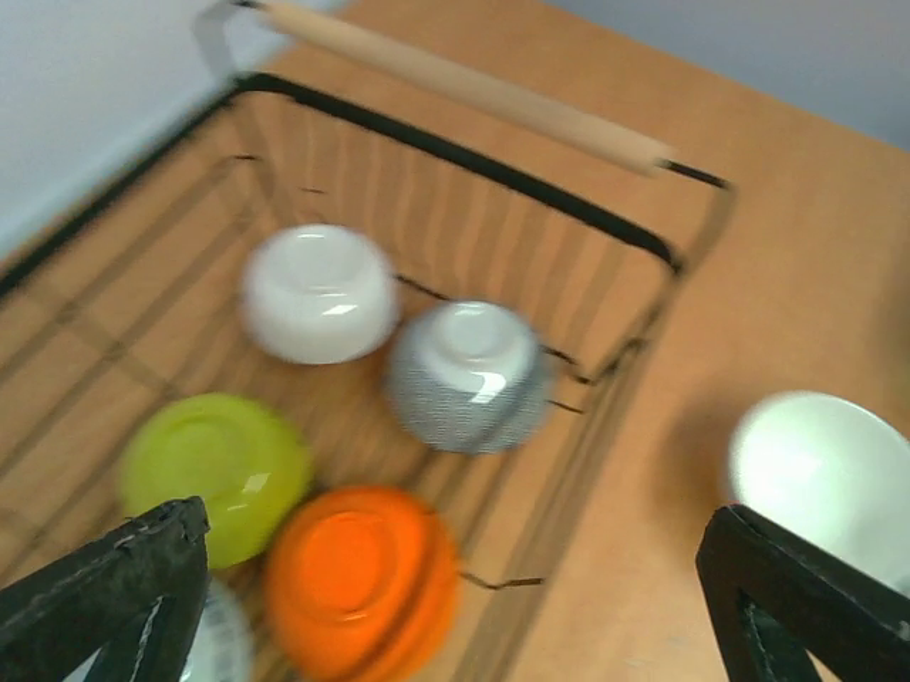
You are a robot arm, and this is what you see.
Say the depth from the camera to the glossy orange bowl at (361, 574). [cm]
28.9 cm.
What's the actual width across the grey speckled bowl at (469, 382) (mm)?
111 mm.
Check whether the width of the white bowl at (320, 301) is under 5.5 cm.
Nope.
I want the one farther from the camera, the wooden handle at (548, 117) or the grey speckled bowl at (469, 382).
The grey speckled bowl.
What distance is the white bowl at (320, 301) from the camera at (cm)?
36.9 cm.
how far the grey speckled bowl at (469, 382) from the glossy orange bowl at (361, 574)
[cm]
12.3 cm.
